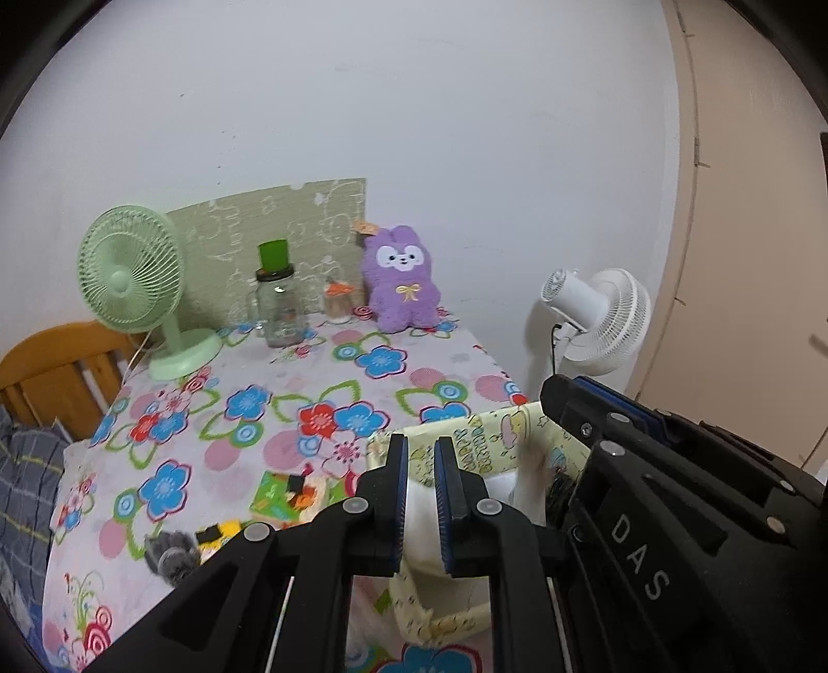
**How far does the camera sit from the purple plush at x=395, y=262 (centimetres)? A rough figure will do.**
about 58 centimetres

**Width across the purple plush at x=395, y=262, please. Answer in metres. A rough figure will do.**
about 0.12 metres

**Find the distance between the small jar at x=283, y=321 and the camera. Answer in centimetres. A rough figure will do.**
about 53 centimetres

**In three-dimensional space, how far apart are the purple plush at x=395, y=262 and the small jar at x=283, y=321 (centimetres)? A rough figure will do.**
about 23 centimetres

